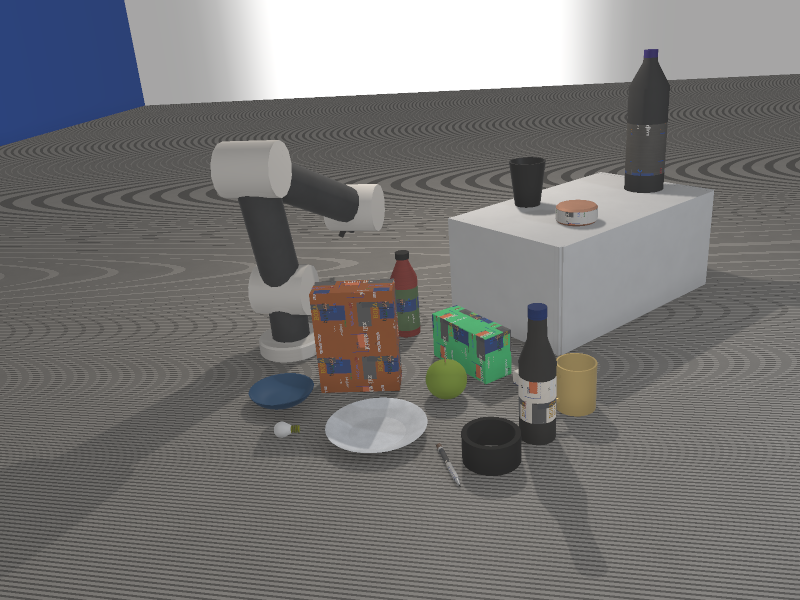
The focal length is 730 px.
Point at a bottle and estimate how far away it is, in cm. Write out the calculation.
Location: (537, 381)
Edge pixels: (518, 374), (556, 374)
Apparent span = 556 - 518 = 38 px
Physical span ~ 5.8 cm
Depth = focal length * physical span / apparent span = 730 * 5.8 / 38 = 111.4 cm
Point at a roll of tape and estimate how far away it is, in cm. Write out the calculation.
Location: (491, 456)
Edge pixels: (462, 446), (520, 446)
Apparent span = 520 - 462 = 58 px
Physical span ~ 8.8 cm
Depth = focal length * physical span / apparent span = 730 * 8.8 / 58 = 110.8 cm
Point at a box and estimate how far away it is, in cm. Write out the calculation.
Location: (472, 343)
Edge pixels: (433, 327), (510, 362)
Apparent span = sqrt((510 - 433)**2 + (362 - 327)**2) = 85 px
Physical span ~ 17.2 cm
Depth = focal length * physical span / apparent span = 730 * 17.2 / 85 = 147.7 cm
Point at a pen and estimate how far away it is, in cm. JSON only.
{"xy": [448, 464], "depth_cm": 114.0}
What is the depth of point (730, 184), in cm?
256.2
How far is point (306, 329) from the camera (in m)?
1.549
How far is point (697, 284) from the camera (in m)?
1.731
